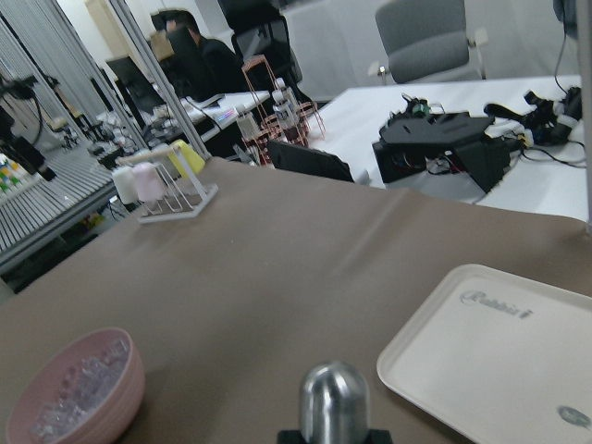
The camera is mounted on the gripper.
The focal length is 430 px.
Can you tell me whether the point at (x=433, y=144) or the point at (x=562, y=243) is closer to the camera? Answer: The point at (x=562, y=243) is closer.
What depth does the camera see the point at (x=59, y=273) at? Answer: About 1304 millimetres.
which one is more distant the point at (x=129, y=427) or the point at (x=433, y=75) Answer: Farther: the point at (x=433, y=75)
